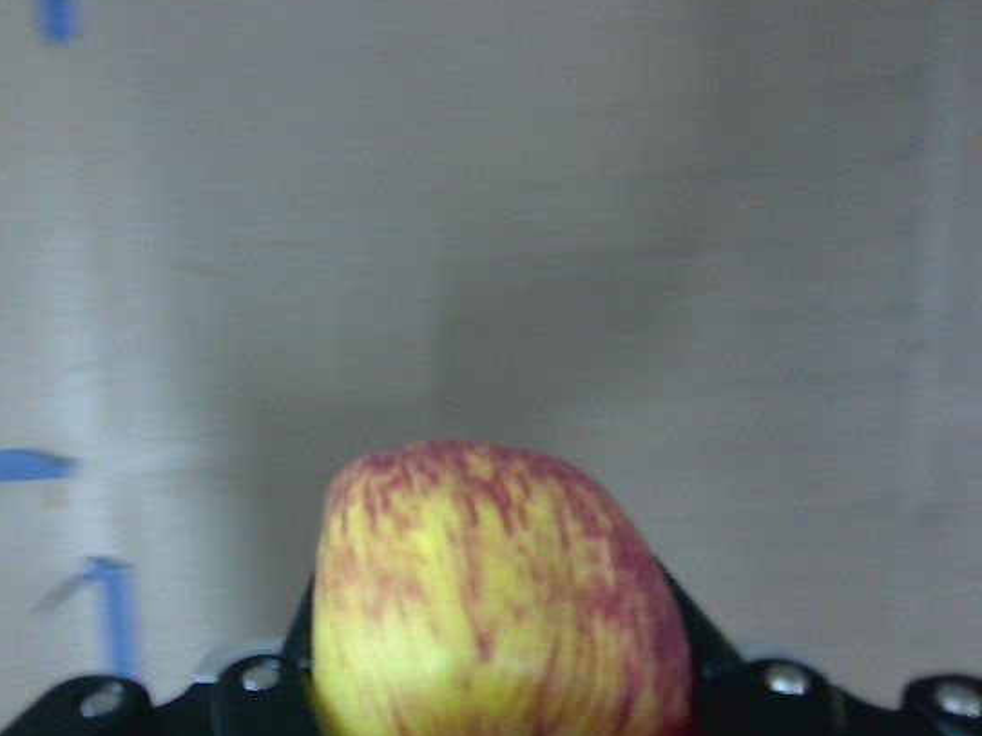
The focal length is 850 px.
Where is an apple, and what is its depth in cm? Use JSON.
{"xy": [497, 615], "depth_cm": 10.8}
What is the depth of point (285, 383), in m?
0.25
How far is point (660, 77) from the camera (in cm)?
22.3
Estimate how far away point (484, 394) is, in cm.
24.4
